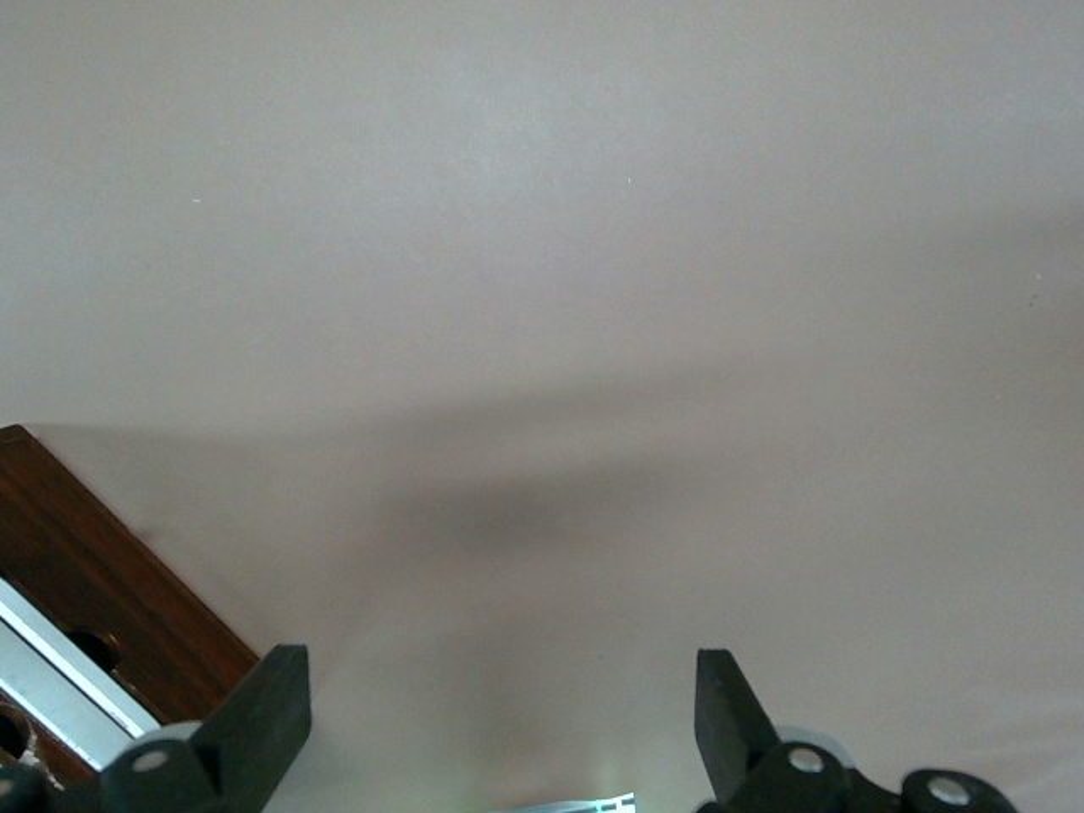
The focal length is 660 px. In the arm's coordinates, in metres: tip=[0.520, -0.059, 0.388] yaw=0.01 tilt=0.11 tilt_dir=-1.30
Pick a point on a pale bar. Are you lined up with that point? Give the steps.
Pale bar: pixel (60, 676)
Spot straight below the gripper: (514, 350)
Gap right in the picture ≈ -0.298 m
Gap up in the picture ≈ -0.179 m
Picture right, in the arm's axes = (cos(yaw), sin(yaw)) = (cos(0.01), sin(0.01)) = (1.000, 0.010)
Picture up, in the arm's axes = (-sin(yaw), cos(yaw)) = (-0.010, 1.000)
Move = gap right × picture right + gap up × picture up = -0.298 × (1.000, 0.010) + (-0.179) × (-0.010, 1.000) = (-0.296, -0.182) m
Target = tip + move = (0.520, -0.059) + (-0.296, -0.182) = (0.224, -0.241) m
Distance to move = √((-0.296)² + (-0.182)²) = 0.347 m
Lined up (within 0.02 m)? 0.347 ≥ 0.02, so no
